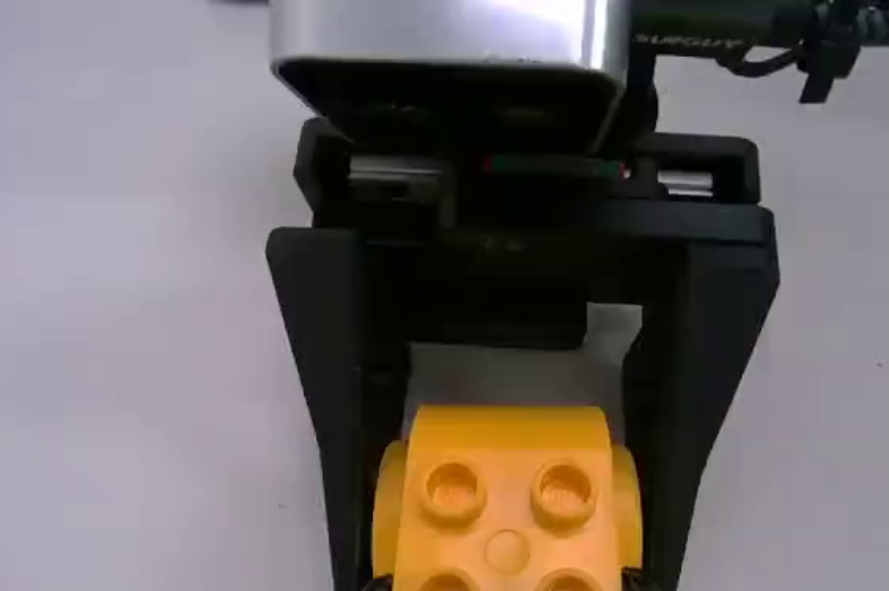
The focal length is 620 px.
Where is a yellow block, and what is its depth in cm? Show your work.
Position in the image: (509, 535)
Edges: (394, 580), (619, 580)
Span in the image = 619 - 394 = 225 px
Actual span ≈ 3.2 cm
Depth = focal length * actual span / span in the image = 620 * 3.2 / 225 = 8.8 cm
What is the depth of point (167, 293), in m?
0.205
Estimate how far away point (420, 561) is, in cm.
8.8
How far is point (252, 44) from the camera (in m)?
0.320
